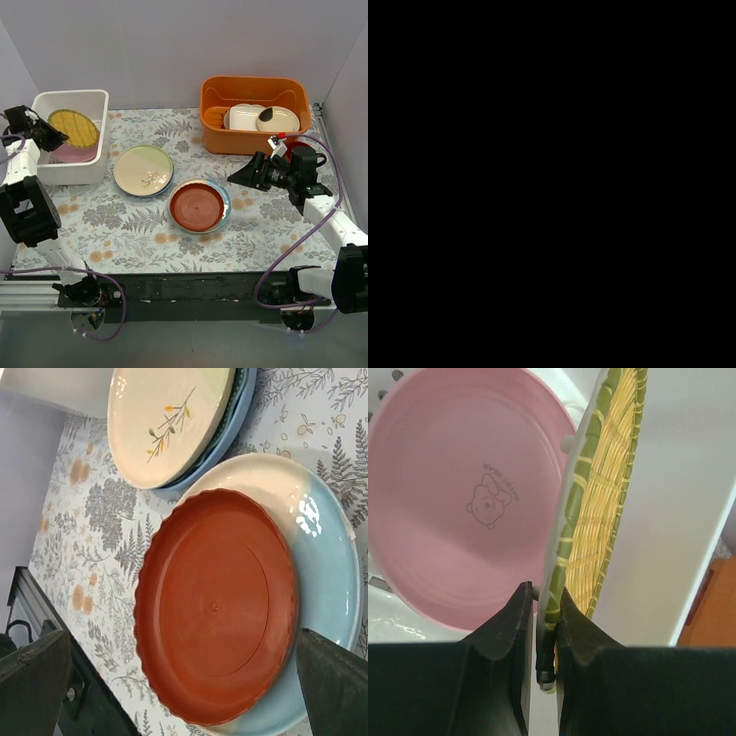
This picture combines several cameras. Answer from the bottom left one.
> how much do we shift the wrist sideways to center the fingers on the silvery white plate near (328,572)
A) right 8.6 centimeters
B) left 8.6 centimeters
A)
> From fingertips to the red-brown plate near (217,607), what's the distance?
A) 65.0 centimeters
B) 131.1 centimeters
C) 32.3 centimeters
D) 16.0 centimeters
D)
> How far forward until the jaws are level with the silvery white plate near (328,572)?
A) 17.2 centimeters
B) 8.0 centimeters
B)
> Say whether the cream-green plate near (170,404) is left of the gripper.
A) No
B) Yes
B)
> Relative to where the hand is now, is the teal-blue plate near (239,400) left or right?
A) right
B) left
A)
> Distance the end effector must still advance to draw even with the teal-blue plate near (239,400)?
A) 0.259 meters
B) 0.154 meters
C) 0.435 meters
A)
